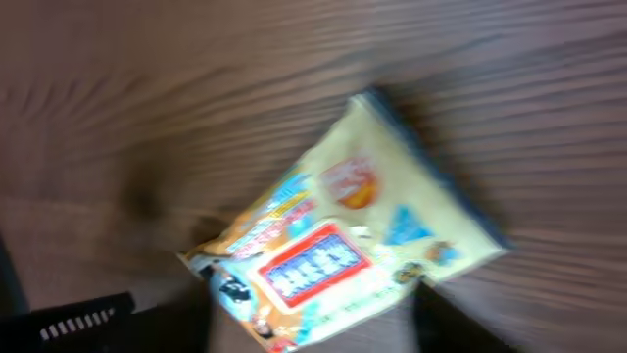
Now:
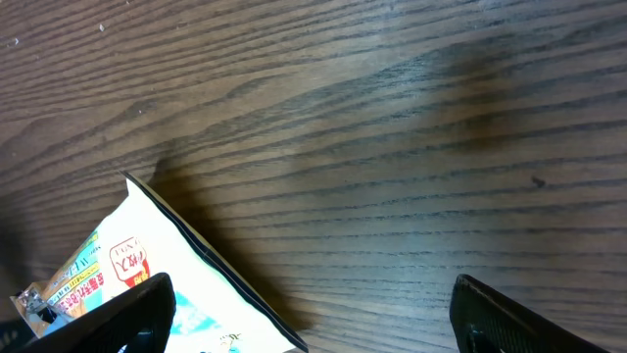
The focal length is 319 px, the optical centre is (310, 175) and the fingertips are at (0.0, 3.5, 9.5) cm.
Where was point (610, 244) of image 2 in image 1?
out of view
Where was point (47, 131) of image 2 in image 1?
[234, 77]
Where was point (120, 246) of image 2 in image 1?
[332, 170]
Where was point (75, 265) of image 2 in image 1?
[273, 199]
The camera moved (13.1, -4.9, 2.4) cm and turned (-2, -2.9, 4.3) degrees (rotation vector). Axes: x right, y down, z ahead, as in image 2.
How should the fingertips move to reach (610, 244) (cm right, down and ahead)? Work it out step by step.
Match in image 1: out of view, so can't triangulate
Estimated depth ~ 12.0 cm
Right of the camera = (x - centre x) * depth / focal length = (610 - 310) * 12.0 / 319 = 11.3 cm
Down from the camera = (y - centre y) * depth / focal length = (244 - 175) * 12.0 / 319 = 2.6 cm
From the fingertips = (right, down, depth) - fingertips = (11.3, 2.6, 12.0) - (0.0, 3.5, 9.5) = (11.3, -0.9, 2.5) cm
Between the fingers? no
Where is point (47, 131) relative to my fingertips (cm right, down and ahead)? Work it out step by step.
Match in image 1: (234, 77)
Lens distortion: small
Corrected for the turn = (234, 77) rotated by (2, 2.9, -4.3) degrees = (243, 71)
Parallax in x = 243 - 47 = 196 px
Pixels from centre = 243 - 310 = -67 px
Depth = (focal length * move right - pixels from centre * move ahead) / parallax = (319 * 13.1 - (-67) * 2.4) / 196 = (4178.9 - (-160.8)) / 196 = 4339.7 / 196 = 22.1 cm
Right of the camera ~ -18.5 cm
Down from the camera ~ -3.0 cm
From the fingertips = (right, down, depth) - fingertips = (-18.5, -3.0, 22.1) - (0.0, 3.5, 9.5) = (-18.5, -6.5, 12.6) cm
Between the fingers? no
